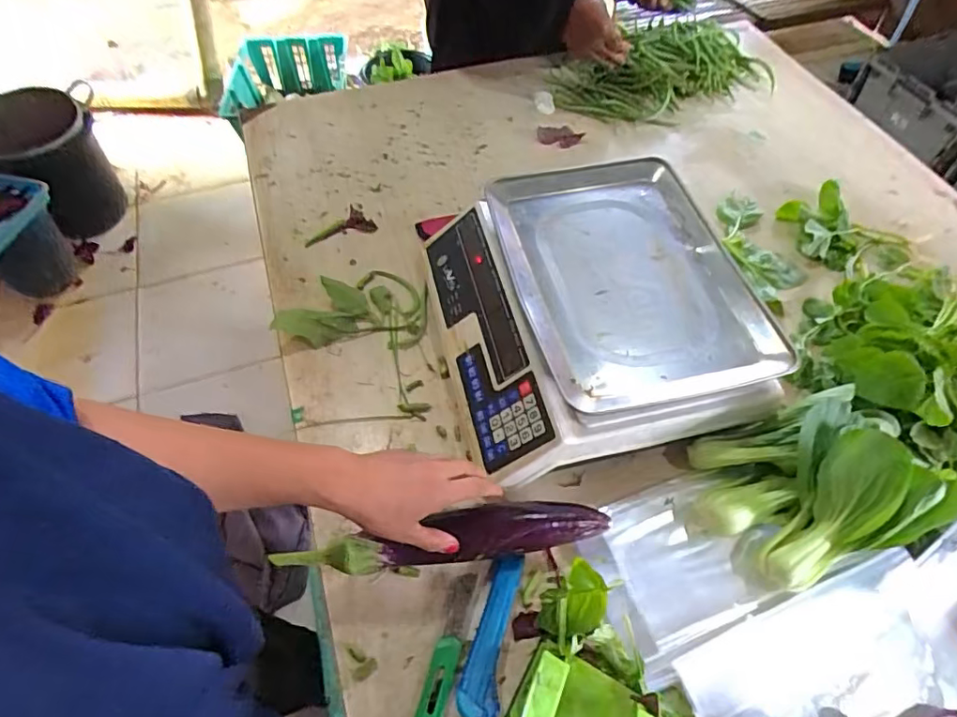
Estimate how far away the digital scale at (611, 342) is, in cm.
59.5
